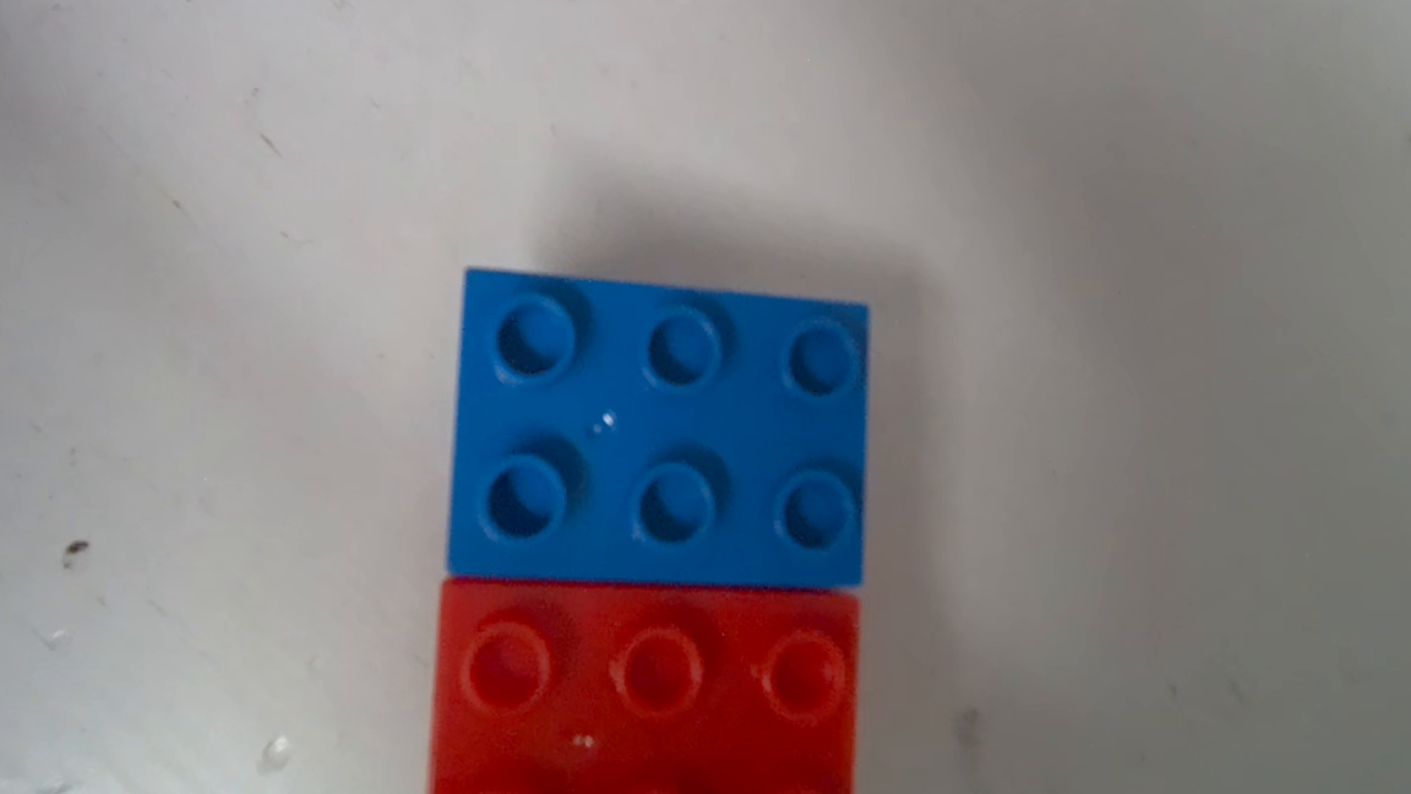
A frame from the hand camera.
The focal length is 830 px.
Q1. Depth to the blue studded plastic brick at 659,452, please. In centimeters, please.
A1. ~8.2 centimeters.

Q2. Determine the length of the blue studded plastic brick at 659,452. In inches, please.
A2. ~1.6 inches.

